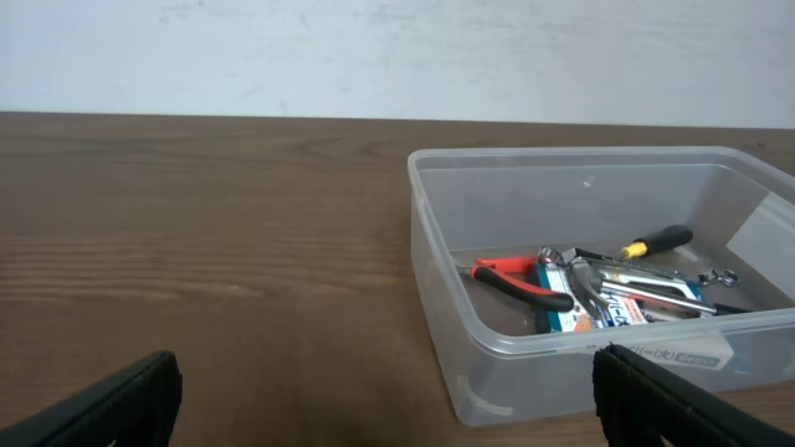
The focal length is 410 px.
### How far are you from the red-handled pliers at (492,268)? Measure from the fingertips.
I'd put it at 26.8 cm.

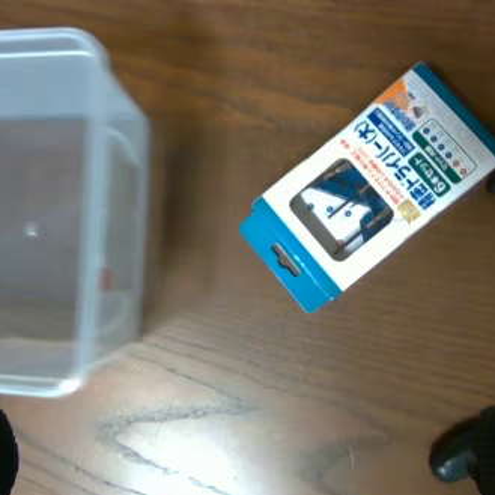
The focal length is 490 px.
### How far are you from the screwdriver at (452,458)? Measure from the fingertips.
I'd put it at 24.2 cm.

